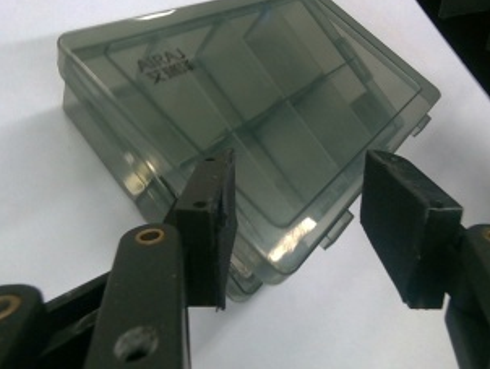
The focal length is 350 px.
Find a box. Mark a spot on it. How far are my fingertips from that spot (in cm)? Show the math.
Where the fingertips would meet: pixel (295, 180), depth ≈ 11.2 cm
Box: pixel (245, 117), depth ≈ 19.6 cm
Forward = object depth - fingertip depth = 19.6 - 11.2 = 8.4 cm
Right of the fingertips ≈ -2.0 cm
Down from the fingertips ≈ -3.3 cm
Straight-line distance = √(forward² + right² + down²) = √(8.4² + (-2.0)² + (-3.3)²) = 9.2 cm
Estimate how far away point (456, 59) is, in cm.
48.7
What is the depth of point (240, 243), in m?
0.160
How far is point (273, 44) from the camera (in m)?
0.234
